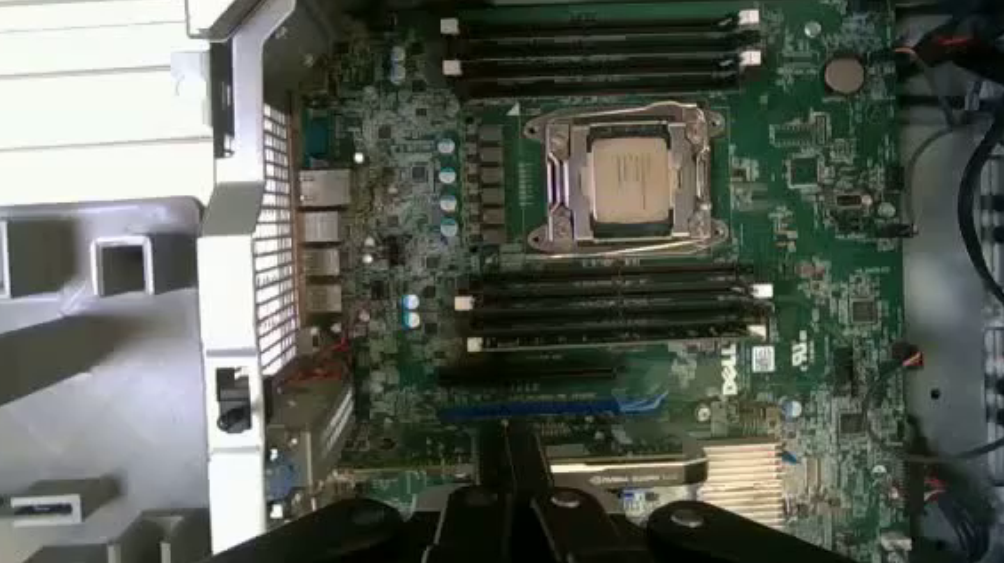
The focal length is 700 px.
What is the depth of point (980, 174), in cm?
34.8
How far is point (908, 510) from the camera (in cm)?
35.9
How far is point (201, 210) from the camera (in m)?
0.378
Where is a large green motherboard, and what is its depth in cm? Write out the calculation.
Position in the image: (468, 322)
Edges: (342, 292), (902, 284)
Apparent span = sqrt((902 - 342)**2 + (292 - 284)**2) = 560 px
True span ~ 28.6 cm
Distance = focal length * true span / apparent span = 700 * 28.6 / 560 = 35.8 cm
